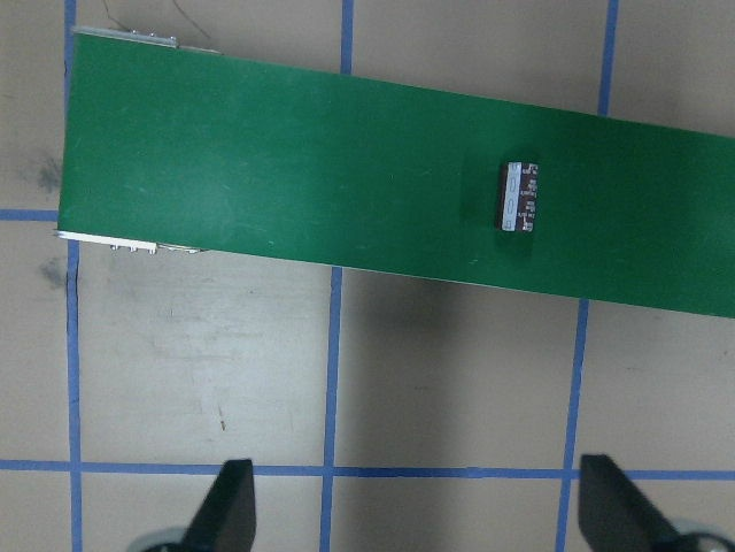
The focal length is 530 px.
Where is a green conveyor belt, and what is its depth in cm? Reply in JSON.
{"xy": [198, 150], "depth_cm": 41.6}
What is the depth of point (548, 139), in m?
0.435
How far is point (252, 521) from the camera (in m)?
0.144
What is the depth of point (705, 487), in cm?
55.0
